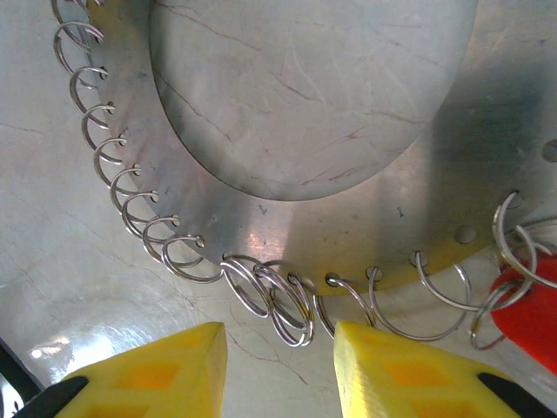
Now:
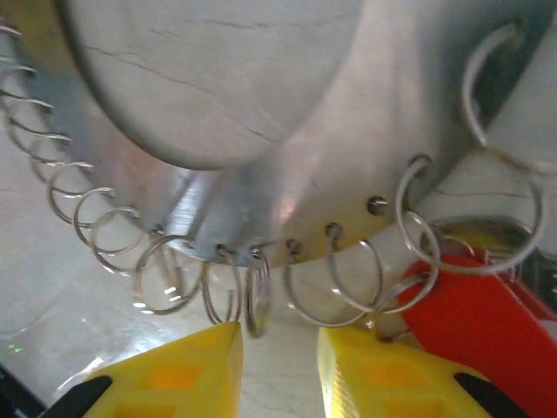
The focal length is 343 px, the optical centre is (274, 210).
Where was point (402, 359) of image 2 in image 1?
on the gripper
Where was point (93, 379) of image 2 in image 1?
on the gripper
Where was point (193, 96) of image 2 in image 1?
[239, 54]
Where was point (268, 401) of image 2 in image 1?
[255, 351]
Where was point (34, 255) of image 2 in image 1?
[43, 198]
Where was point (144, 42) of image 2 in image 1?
[201, 1]
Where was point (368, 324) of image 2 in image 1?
moved
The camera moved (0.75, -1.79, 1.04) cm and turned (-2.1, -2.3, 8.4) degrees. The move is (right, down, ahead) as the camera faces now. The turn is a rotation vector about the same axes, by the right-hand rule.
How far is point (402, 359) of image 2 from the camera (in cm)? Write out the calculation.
Same point in image 1: it moves with the camera, so can't triangulate
Estimated depth ≈ 6.9 cm
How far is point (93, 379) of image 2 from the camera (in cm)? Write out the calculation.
Same point in image 1: it moves with the camera, so can't triangulate
Estimated depth ≈ 6.3 cm
